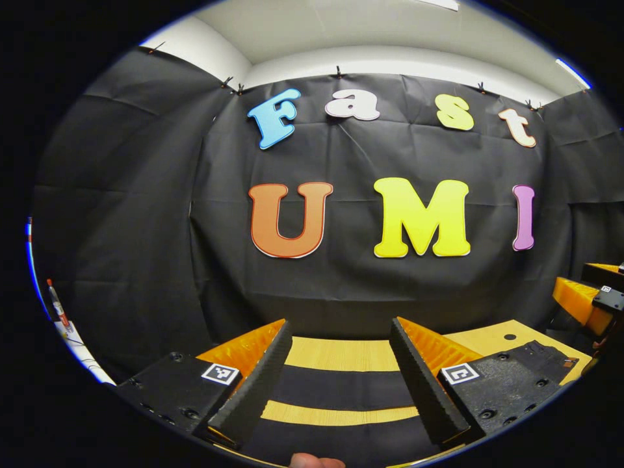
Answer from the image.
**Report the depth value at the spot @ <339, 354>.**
about 508 millimeters

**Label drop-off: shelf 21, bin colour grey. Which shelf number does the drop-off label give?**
Shelf 21

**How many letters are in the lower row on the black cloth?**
Three letters

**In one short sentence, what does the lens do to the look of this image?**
It gives a curved, fisheye view with dark corners.

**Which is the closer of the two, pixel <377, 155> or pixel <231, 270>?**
pixel <377, 155>

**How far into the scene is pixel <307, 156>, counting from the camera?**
about 679 millimeters

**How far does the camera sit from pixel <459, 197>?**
about 533 millimeters

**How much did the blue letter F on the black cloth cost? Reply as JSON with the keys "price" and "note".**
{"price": null, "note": "The photo can't show what the letter cost."}

